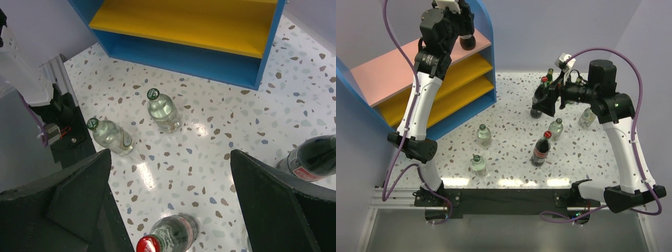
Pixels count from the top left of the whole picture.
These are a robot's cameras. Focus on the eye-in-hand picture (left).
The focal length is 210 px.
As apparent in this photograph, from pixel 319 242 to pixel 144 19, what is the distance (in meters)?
0.606

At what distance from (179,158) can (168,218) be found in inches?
9.08

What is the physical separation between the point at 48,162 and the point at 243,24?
65.4 centimetres

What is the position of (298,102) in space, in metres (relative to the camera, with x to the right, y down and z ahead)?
(0.325, -0.070, 0.526)

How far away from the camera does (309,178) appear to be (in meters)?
0.329

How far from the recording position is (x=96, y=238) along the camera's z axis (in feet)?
1.663

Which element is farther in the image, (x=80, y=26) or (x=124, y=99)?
(x=80, y=26)

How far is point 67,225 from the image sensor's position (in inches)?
3.44

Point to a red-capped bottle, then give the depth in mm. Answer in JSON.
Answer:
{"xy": [165, 235], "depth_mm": 269}

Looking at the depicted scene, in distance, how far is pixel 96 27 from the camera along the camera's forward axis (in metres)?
0.594

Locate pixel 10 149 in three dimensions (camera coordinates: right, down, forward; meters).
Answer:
(-0.530, 0.066, 0.669)

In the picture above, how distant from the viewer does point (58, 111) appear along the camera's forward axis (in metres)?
0.569

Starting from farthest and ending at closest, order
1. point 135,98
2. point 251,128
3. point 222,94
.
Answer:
point 135,98 > point 222,94 > point 251,128

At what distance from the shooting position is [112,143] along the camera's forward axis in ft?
1.584

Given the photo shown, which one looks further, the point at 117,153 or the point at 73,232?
the point at 117,153

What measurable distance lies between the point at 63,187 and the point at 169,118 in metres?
0.409

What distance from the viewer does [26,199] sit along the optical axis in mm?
64

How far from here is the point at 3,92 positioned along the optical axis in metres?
0.767
